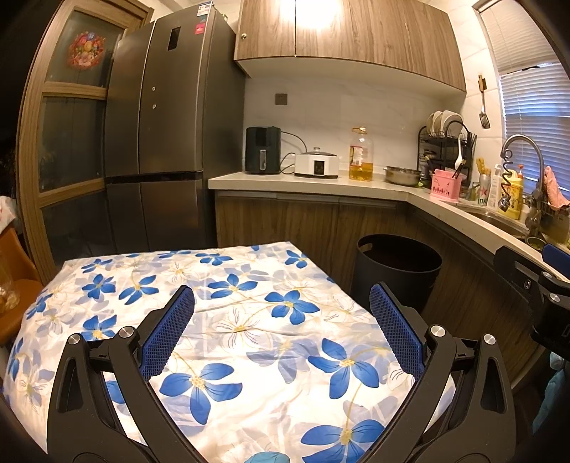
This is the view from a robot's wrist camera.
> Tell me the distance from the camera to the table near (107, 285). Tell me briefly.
Close to 357 millimetres.
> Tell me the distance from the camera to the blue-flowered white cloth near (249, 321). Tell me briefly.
Close to 333 millimetres.
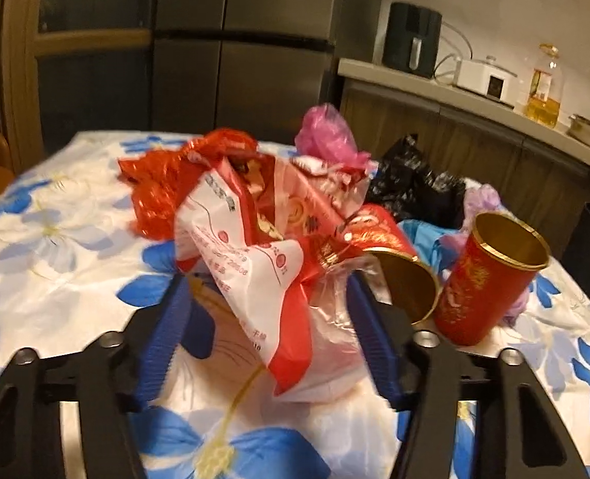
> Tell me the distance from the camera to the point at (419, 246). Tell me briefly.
Close to 248 millimetres.
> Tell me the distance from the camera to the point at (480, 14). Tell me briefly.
Close to 959 millimetres.
